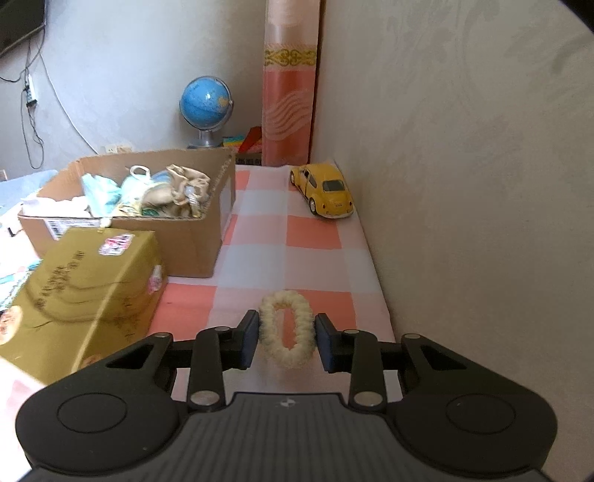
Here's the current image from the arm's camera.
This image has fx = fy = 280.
<question>To make 'the globe is ___ the camera than the fluffy cream scrunchie' false, which would you put in the blank, closer to or farther from?
a) farther from
b) closer to</question>
<answer>b)</answer>
<question>Which way, right or left, would the yellow toy car travel in the picture if someone kicked it straight at the globe?
a) left
b) right</question>
<answer>a)</answer>
<question>If a crop mistakenly cut the globe out of the photo, which half was kept, left or right?
a) left
b) right</question>
<answer>b)</answer>
<question>If the photo is revealed on screen with a downward wipe, which of the globe or the yellow toy car shows up first?
a) the yellow toy car
b) the globe</question>
<answer>b)</answer>
<question>If an ultrasonic sensor beside the lens pinged both, which echo would return last: the globe or the fluffy cream scrunchie?
a) the fluffy cream scrunchie
b) the globe</question>
<answer>b)</answer>
